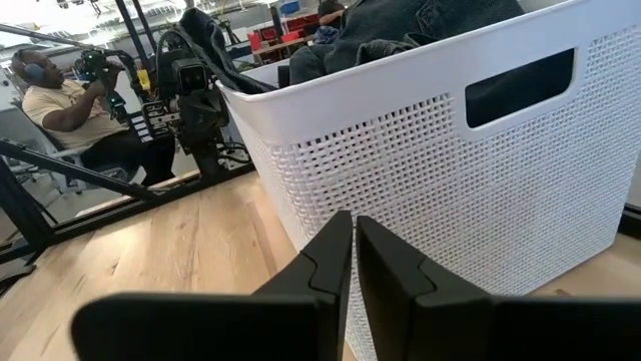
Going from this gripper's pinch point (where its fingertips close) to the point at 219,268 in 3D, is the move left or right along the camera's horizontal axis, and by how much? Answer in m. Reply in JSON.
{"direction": "left", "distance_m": 0.143}

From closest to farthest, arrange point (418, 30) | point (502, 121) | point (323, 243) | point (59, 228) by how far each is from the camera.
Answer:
point (323, 243) → point (502, 121) → point (418, 30) → point (59, 228)

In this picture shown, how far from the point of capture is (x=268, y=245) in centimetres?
44.7

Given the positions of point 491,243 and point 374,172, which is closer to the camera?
point 374,172

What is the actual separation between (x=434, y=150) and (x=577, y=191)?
5.77 inches

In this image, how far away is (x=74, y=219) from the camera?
27.93 inches

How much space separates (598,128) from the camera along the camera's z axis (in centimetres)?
22.3

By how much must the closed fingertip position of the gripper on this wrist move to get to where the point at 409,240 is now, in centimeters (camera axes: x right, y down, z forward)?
(4.4, 1.7, 9.0)

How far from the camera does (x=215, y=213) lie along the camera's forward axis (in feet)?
1.93

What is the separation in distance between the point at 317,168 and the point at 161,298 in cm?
12.6

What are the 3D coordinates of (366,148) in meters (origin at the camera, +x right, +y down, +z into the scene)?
(0.023, -0.016, 0.163)

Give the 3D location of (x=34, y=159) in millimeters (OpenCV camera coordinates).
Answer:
(-554, -42, 624)

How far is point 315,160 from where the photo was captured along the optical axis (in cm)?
15.7

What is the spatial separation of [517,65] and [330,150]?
0.378ft

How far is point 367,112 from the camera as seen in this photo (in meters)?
0.16

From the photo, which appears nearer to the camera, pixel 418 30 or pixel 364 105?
pixel 364 105

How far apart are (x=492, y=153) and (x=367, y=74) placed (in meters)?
0.10

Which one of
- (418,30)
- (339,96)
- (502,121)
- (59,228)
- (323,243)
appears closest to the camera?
(323,243)

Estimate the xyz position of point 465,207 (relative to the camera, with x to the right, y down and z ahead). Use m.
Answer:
(0.092, 0.016, 0.205)

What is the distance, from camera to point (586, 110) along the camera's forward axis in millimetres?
211

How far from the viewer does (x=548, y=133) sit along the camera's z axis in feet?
0.68

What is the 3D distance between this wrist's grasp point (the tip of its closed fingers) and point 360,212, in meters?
0.07

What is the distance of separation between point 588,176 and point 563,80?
0.283ft

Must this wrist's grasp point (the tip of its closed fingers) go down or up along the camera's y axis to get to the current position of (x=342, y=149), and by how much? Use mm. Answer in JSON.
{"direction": "up", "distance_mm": 34}

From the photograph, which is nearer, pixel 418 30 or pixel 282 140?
pixel 282 140

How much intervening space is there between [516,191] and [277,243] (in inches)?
12.01

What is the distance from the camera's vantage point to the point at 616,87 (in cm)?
21.3
